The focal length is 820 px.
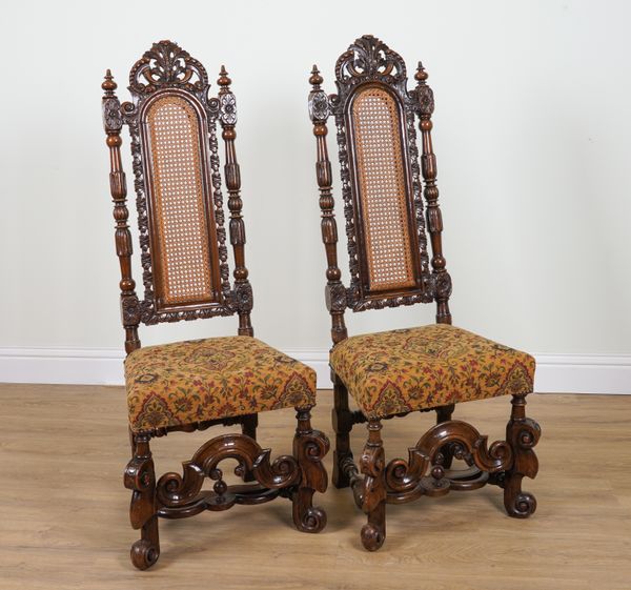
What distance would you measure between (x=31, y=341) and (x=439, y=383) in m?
2.31

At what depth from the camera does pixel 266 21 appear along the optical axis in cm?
342

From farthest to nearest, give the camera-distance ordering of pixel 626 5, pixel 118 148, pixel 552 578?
pixel 626 5 > pixel 118 148 > pixel 552 578

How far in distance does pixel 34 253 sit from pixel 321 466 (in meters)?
2.06

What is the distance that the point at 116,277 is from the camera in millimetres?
3678

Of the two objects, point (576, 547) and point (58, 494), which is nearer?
point (576, 547)

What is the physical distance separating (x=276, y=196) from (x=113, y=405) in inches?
43.8

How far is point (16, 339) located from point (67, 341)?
251mm

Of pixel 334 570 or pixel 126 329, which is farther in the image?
pixel 126 329

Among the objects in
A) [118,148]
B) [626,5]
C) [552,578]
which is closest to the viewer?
[552,578]

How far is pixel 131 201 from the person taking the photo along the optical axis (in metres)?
3.98

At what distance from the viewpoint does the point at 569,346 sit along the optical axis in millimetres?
3479

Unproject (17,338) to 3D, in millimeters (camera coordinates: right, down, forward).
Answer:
(-1374, 199, 3795)

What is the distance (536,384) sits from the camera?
3.50 meters

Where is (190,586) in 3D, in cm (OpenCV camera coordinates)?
(-30, 71, 201)

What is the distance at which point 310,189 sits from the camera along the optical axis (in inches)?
137

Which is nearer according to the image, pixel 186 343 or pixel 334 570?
pixel 334 570

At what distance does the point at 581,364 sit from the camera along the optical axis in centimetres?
346

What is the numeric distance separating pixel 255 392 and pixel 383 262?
71cm

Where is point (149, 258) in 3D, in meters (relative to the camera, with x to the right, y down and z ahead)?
(-0.51, -0.11, 2.53)

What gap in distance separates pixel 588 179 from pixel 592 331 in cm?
64

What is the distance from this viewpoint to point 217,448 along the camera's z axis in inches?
85.8

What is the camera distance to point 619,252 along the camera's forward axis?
339 centimetres
